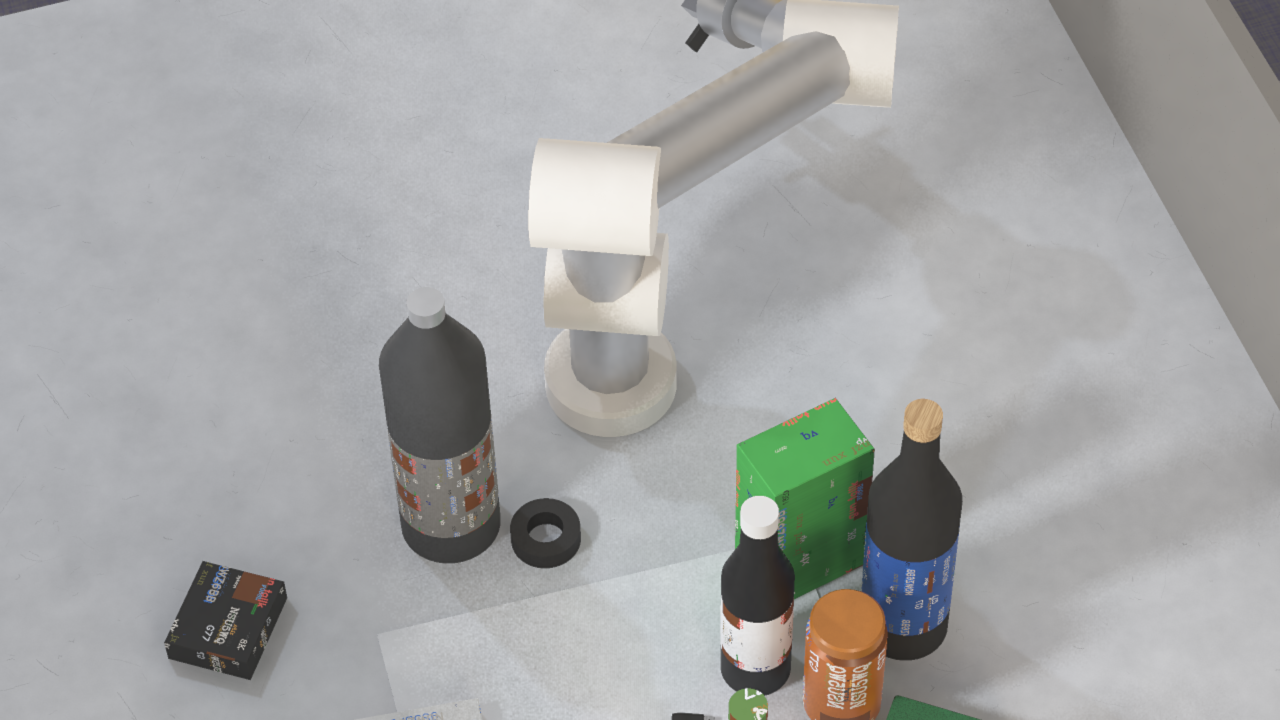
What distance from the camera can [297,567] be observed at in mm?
2655

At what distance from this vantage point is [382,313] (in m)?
2.83

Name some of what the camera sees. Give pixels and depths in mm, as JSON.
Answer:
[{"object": "box", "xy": [226, 620], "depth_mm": 2590}]

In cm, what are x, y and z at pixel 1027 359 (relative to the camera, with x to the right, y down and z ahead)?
(35.4, 0.0, 278.1)

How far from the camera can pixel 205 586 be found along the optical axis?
2611 mm

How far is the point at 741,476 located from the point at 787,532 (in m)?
0.06

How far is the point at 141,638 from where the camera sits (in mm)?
2613

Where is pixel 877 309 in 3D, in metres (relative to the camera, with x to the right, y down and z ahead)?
(0.220, -0.047, 2.819)

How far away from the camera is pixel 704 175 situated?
8.366ft

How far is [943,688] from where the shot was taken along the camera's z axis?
2570 millimetres

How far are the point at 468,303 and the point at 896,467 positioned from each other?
563 millimetres

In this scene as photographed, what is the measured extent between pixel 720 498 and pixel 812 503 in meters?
0.19

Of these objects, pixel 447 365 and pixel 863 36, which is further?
pixel 863 36

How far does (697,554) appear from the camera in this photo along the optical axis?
2.66 metres

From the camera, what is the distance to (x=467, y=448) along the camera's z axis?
2533 mm

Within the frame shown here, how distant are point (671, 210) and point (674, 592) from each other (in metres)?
0.43

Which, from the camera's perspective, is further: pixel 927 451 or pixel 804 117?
pixel 804 117
